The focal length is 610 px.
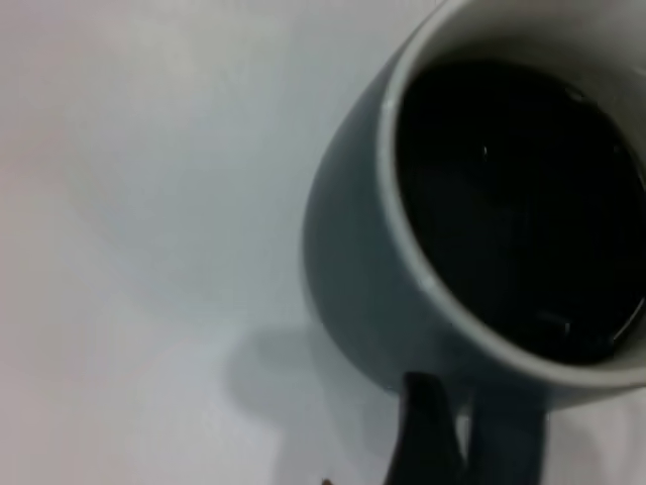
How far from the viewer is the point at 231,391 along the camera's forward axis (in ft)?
0.652

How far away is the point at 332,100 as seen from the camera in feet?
0.783

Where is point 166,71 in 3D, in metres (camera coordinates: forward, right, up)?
(0.230, -0.056, 0.066)

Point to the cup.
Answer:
(403, 273)

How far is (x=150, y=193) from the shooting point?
0.216 meters

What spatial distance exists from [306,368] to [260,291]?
0.031 meters

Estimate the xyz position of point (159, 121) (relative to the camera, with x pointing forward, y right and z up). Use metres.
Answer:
(0.225, -0.057, 0.046)

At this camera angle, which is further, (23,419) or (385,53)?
(385,53)

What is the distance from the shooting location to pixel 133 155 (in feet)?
0.720

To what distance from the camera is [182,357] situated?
7.87 inches

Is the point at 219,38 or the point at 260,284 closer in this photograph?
the point at 260,284

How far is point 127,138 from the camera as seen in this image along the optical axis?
0.221 meters

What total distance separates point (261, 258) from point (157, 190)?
0.044 meters

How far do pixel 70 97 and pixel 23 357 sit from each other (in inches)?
3.65

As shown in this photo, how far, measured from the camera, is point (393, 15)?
0.253m

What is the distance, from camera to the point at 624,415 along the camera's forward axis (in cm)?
21.1

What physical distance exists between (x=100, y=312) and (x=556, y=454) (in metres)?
0.156
